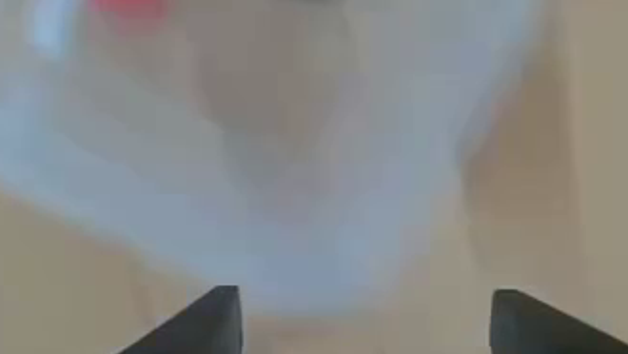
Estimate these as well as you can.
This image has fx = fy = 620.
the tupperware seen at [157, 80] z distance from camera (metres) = 0.24
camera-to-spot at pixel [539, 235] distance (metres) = 0.26
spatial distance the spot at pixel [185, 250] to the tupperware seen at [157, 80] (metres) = 0.07
